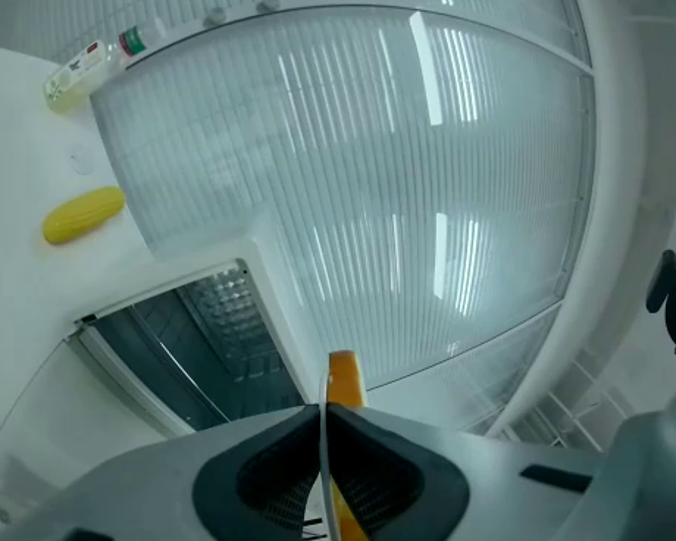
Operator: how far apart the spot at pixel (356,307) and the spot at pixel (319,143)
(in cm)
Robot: Just about 40.9 cm.
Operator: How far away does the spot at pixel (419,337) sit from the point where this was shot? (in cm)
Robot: About 72.2 cm.
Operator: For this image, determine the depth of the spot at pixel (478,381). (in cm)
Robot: That's 101.4 cm.
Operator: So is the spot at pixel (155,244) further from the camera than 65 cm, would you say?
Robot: nope
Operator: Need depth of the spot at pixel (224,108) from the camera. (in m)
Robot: 0.344 m.
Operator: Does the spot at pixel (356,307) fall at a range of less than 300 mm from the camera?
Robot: nope
